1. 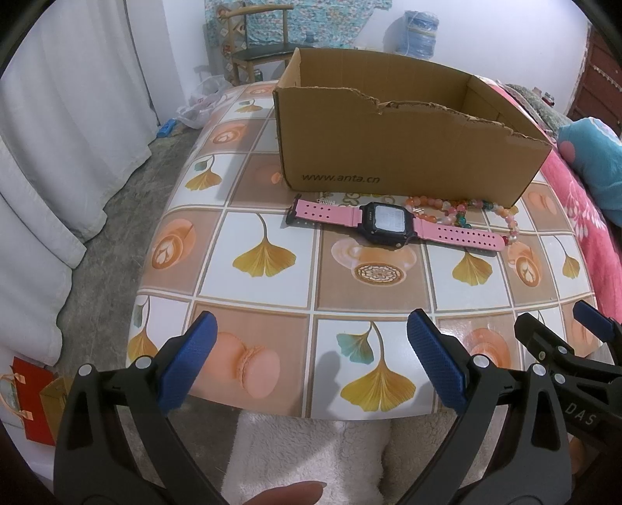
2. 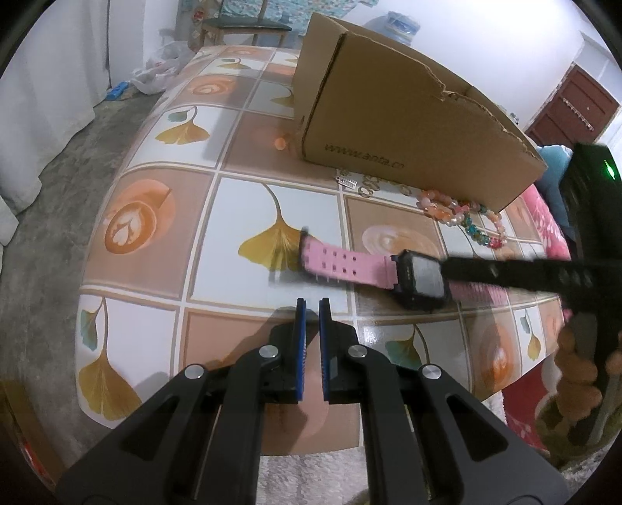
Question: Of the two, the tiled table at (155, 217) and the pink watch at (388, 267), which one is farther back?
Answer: the pink watch

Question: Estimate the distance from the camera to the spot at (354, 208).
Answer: 18.6 centimeters

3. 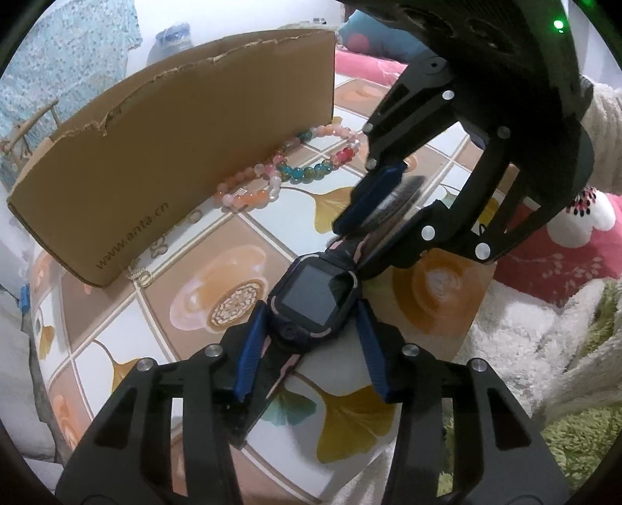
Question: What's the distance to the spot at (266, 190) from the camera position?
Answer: 19.1 centimeters

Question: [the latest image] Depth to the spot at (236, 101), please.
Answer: 15.4 centimeters

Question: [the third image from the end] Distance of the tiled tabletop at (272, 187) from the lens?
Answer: 26.1 centimeters

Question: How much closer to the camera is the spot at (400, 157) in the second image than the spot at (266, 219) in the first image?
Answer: 3.8 centimeters

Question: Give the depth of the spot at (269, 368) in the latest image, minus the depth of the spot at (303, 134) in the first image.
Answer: -8.6 centimeters

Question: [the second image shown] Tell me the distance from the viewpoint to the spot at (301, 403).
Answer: 10.6 centimeters

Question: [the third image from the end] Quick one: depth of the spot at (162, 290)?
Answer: 19.1 centimeters

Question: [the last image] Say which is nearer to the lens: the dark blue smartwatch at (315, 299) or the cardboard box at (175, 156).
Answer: the dark blue smartwatch

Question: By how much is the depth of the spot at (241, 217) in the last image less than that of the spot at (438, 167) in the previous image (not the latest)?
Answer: 2.9 centimeters

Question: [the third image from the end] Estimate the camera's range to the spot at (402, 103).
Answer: 16.0 centimeters

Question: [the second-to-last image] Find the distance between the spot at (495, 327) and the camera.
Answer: 16.9 centimeters

